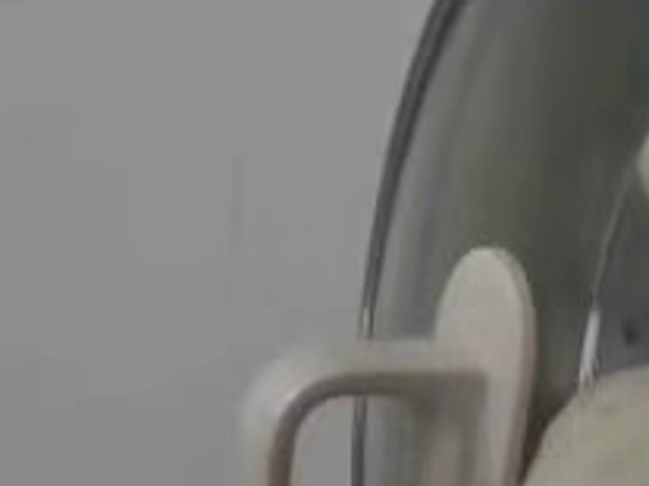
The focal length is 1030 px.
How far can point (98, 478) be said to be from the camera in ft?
1.549

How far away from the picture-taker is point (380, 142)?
49.6 centimetres

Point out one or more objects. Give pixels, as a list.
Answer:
- lid handle [484, 371]
- cover [503, 177]

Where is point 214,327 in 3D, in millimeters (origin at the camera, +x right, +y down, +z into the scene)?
(-53, 40, 482)

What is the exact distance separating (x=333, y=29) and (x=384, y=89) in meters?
0.036

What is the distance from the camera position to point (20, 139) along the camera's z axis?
455 millimetres

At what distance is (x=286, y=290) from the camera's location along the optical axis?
1.605 ft

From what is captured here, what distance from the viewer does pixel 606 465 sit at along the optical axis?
272 millimetres

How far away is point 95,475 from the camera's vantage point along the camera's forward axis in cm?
47.2

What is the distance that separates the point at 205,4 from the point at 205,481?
0.222 meters

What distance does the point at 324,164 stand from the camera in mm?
490

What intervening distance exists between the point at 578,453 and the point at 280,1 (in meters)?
0.278

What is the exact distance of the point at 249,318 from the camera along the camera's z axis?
486mm

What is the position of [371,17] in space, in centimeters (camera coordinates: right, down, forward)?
(1.9, -10.4, 49.2)
